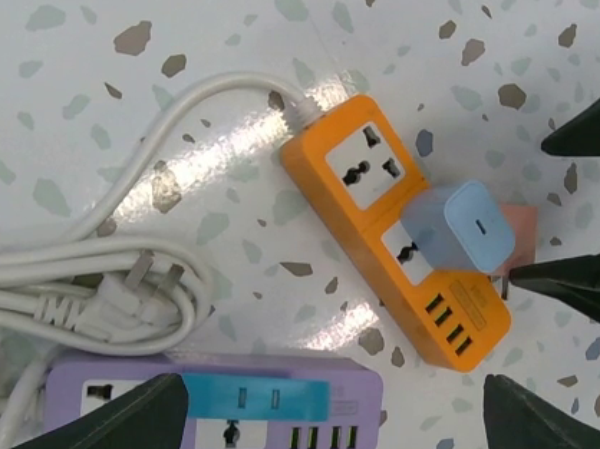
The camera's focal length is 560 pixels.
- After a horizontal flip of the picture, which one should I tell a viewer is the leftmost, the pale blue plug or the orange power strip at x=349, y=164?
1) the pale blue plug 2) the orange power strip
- 1) the pale blue plug
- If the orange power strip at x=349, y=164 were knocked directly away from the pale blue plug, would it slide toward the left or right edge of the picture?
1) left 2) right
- 1) left
